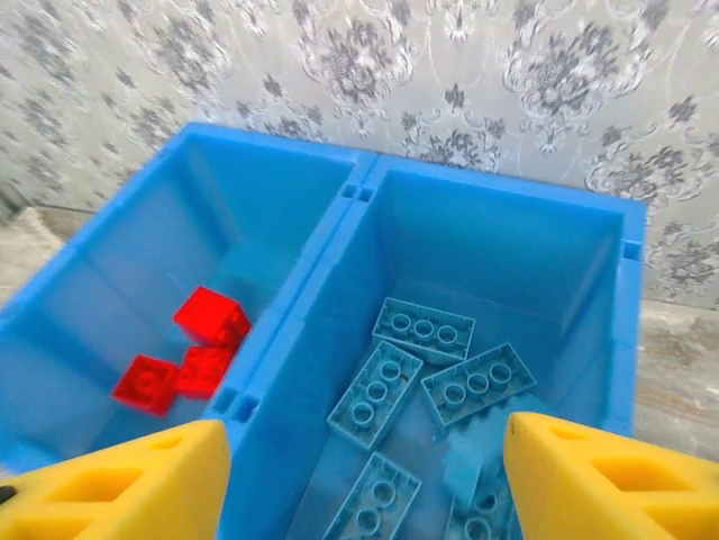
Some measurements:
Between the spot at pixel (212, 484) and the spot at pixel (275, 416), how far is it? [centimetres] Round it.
Approximately 12 centimetres.
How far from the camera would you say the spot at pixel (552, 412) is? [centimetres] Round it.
Approximately 26 centimetres.
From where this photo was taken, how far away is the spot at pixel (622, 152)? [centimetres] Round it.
Approximately 25 centimetres.
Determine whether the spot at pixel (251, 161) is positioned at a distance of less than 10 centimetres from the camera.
No.
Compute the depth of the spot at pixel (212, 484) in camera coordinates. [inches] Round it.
Approximately 3 inches.
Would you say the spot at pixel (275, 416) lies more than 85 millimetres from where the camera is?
Yes.
